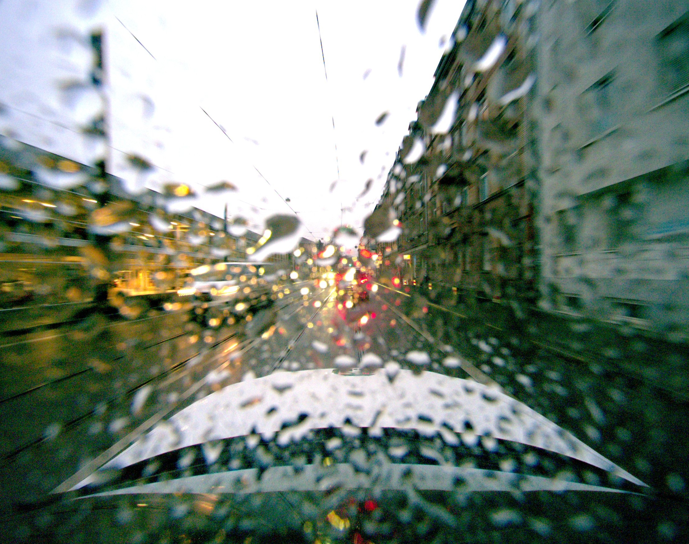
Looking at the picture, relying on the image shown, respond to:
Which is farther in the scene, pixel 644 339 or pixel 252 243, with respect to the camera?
pixel 252 243

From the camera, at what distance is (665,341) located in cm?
515

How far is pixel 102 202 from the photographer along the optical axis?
1008cm

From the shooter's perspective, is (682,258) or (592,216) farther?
(592,216)

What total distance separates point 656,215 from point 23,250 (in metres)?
22.5

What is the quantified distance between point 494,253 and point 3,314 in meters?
20.5

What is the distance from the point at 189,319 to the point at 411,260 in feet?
75.5

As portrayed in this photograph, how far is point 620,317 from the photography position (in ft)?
21.9

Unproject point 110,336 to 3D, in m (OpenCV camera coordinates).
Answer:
(-9.25, 2.54, 9.99)

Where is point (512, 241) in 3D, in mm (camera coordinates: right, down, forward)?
(7438, -1331, 11779)

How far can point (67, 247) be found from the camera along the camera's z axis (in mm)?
13012

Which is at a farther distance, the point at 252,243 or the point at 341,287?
the point at 252,243

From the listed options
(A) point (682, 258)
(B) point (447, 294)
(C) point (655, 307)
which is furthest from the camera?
(B) point (447, 294)

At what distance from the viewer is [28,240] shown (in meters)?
11.1

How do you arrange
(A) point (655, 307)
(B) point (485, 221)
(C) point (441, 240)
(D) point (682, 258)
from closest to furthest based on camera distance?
(D) point (682, 258) → (A) point (655, 307) → (B) point (485, 221) → (C) point (441, 240)

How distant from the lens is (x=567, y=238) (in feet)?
27.2

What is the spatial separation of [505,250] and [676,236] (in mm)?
6387

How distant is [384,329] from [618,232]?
659 cm

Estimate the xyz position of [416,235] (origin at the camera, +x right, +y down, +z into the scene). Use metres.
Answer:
(6.74, -3.45, 25.85)

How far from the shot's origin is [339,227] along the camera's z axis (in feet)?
115

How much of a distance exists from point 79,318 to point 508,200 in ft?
55.7

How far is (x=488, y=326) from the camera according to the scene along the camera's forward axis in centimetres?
730

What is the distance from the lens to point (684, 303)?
532 cm
